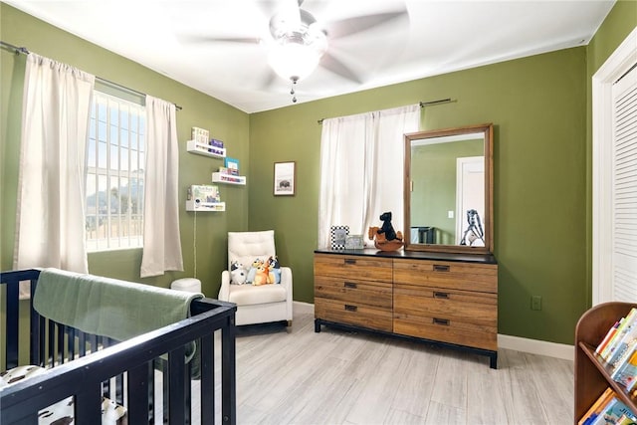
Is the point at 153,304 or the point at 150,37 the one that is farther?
the point at 150,37

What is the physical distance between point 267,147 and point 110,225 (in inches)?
77.9

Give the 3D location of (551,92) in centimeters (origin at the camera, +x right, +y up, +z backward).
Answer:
(197, 102, -245)

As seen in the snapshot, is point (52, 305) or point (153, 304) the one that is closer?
point (153, 304)

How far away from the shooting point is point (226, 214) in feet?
11.9

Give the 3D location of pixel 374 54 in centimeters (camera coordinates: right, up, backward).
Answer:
(48, 135, -248)

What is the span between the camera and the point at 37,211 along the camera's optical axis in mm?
2010

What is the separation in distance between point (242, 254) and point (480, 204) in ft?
8.17

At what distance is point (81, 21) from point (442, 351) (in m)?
3.83

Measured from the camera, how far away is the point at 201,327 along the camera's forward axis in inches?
36.6

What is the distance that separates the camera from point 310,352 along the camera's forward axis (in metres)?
2.49

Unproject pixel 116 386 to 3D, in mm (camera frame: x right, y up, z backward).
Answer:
(-835, -722, -1204)

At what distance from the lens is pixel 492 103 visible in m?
2.67

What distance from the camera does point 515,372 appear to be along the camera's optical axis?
218 centimetres

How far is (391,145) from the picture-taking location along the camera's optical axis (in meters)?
3.07

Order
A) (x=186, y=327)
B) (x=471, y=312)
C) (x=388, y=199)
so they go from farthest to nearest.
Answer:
(x=388, y=199)
(x=471, y=312)
(x=186, y=327)

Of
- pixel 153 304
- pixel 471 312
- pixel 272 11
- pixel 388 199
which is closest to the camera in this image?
pixel 153 304

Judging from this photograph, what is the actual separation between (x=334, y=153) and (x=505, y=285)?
2.13 metres

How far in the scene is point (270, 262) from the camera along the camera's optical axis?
10.4 ft

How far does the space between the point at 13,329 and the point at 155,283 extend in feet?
3.91

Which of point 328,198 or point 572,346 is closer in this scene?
point 572,346

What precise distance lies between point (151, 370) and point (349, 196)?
2622 millimetres

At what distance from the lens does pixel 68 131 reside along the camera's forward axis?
2168 mm
